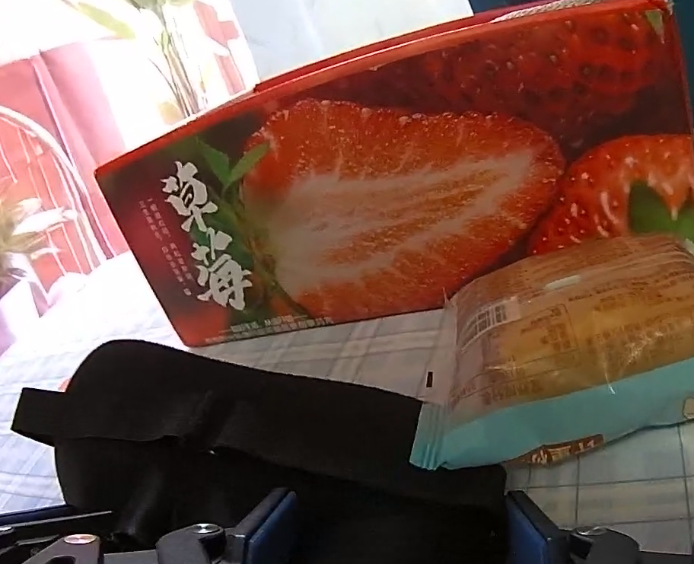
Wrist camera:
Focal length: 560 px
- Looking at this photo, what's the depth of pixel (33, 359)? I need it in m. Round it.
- I'd estimate 0.48 m.
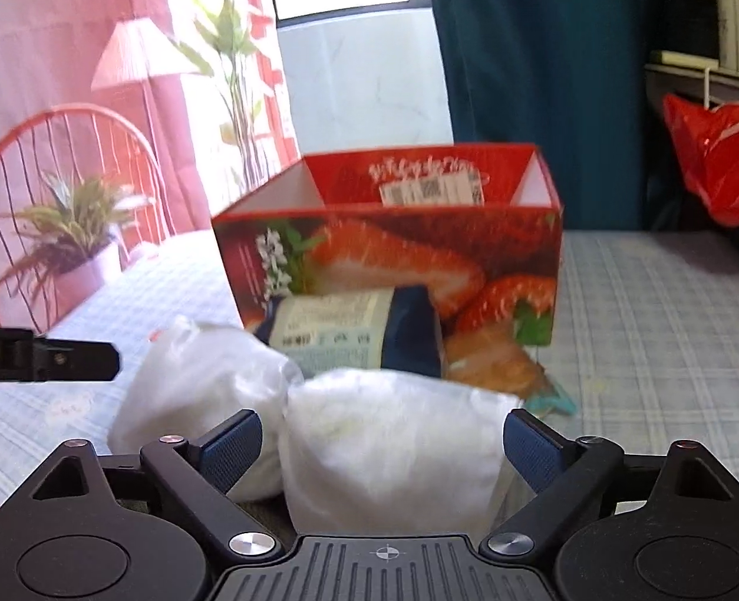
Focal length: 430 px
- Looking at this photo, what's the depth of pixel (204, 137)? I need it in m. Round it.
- I'd estimate 0.84 m.
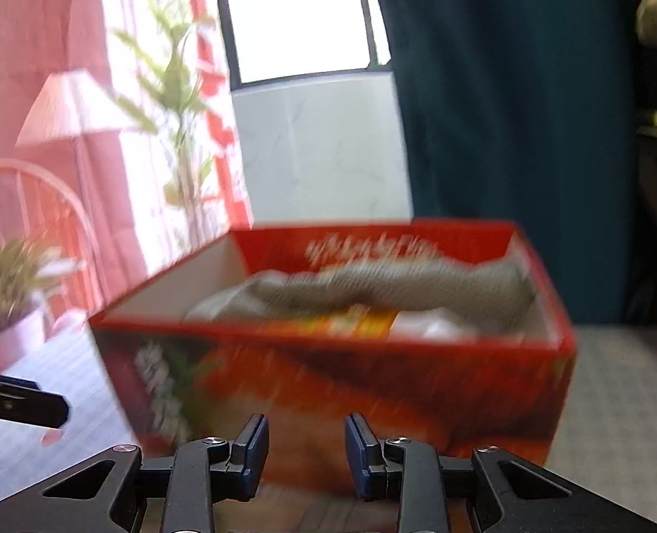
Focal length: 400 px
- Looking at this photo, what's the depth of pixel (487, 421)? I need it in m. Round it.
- I'd estimate 0.18 m.
